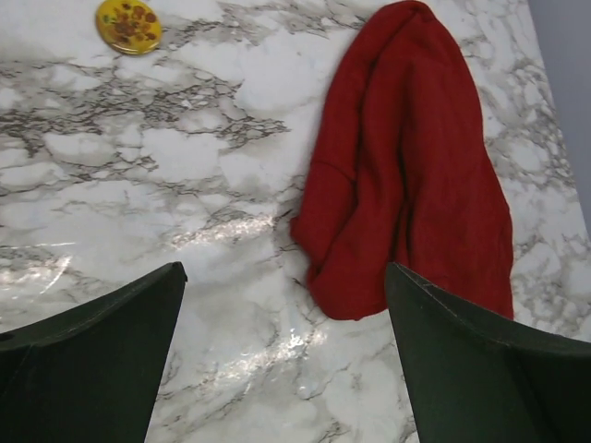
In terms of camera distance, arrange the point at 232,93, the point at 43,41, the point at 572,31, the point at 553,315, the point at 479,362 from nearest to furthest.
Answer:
the point at 479,362
the point at 43,41
the point at 232,93
the point at 553,315
the point at 572,31

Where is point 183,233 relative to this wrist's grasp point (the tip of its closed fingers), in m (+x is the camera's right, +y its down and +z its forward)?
(-0.078, -0.014, 0.115)

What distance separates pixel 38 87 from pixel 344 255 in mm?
243

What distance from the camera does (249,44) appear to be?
0.318 meters

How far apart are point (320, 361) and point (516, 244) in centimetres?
34.7

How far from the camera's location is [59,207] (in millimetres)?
227

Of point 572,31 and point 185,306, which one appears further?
point 572,31

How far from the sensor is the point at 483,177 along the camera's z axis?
0.460m

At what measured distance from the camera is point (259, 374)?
0.910ft

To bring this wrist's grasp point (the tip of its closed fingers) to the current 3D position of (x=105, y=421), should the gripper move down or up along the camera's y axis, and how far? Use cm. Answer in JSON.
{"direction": "down", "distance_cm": 3.1}

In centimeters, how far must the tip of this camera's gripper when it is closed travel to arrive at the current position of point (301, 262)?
16.3

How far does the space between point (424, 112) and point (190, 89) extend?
0.213m

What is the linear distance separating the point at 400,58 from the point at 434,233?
18.3cm

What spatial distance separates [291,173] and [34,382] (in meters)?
0.267

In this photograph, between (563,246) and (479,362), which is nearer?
(479,362)

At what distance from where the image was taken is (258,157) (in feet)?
1.001

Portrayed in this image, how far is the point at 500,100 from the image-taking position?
0.529m

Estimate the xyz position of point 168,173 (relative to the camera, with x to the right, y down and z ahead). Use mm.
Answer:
(-95, -39, 265)

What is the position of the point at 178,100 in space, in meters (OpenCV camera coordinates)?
(-0.092, -0.097, 0.278)

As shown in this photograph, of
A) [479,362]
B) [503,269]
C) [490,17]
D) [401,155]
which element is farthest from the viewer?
[490,17]

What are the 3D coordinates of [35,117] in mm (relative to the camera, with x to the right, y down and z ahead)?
(-167, -69, 227)

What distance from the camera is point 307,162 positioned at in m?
0.331

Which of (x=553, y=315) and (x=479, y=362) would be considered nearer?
(x=479, y=362)

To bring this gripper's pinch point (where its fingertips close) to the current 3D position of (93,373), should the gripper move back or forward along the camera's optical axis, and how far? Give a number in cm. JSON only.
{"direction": "back", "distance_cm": 6.4}

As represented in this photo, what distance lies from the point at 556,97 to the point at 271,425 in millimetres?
731

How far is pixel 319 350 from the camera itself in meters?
0.308

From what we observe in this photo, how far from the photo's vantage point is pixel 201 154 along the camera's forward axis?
281 mm
